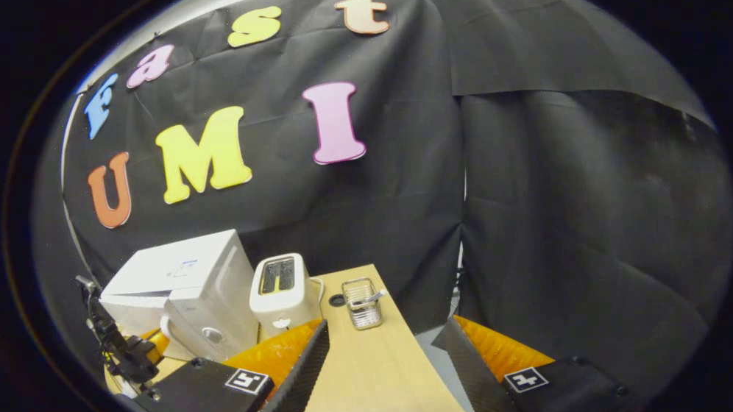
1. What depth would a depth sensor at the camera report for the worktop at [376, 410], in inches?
10.7
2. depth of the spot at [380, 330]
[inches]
19.3
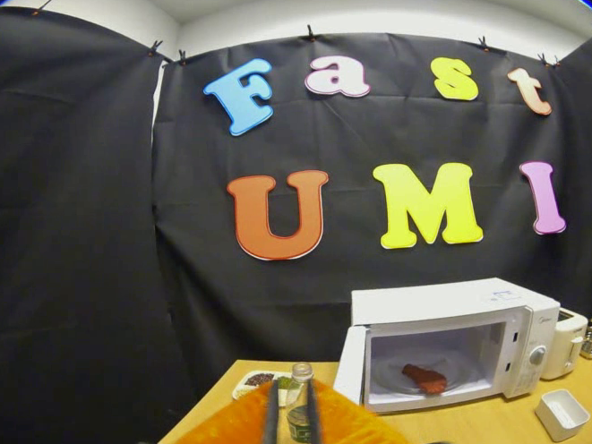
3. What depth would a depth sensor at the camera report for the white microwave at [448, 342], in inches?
22.4
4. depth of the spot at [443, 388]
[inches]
15.5
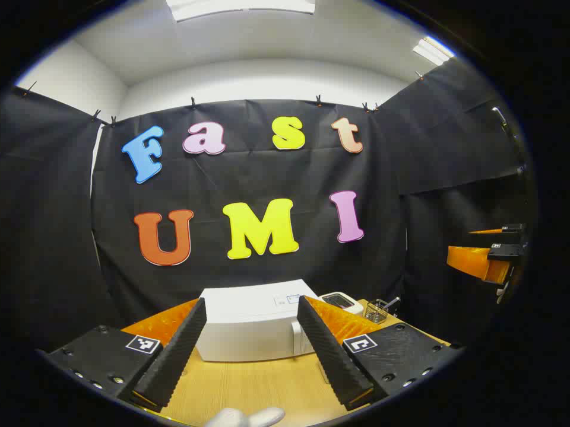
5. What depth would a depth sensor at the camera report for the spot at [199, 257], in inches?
29.7
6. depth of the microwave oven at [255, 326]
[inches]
15.5
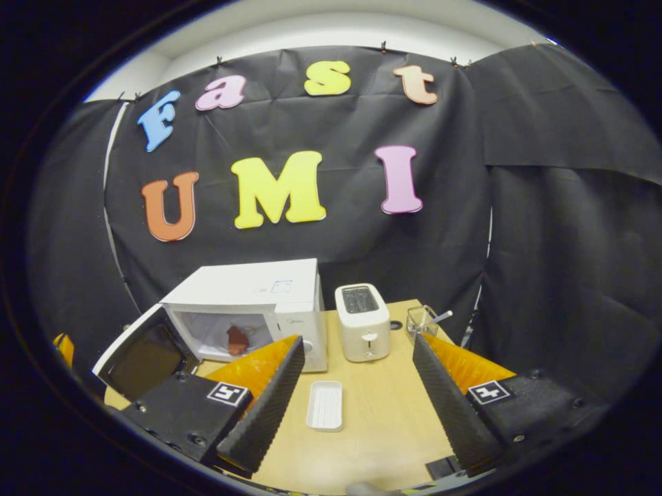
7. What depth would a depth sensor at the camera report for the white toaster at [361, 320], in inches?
20.0
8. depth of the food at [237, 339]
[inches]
22.7
